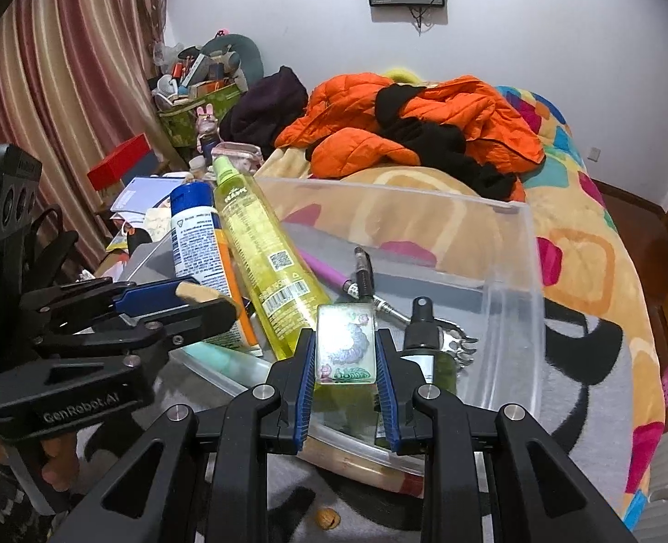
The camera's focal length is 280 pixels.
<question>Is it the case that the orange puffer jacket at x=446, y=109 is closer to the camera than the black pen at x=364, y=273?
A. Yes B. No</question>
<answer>B</answer>
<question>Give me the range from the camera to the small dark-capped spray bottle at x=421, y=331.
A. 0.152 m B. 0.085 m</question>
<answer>A</answer>
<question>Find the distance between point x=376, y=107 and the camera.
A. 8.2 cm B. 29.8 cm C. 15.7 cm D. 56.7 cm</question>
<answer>D</answer>
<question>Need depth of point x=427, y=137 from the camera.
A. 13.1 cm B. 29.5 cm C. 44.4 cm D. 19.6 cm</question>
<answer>C</answer>
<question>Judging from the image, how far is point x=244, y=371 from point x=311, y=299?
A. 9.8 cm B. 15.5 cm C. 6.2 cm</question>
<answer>C</answer>
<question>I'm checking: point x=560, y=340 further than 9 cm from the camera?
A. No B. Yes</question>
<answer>B</answer>
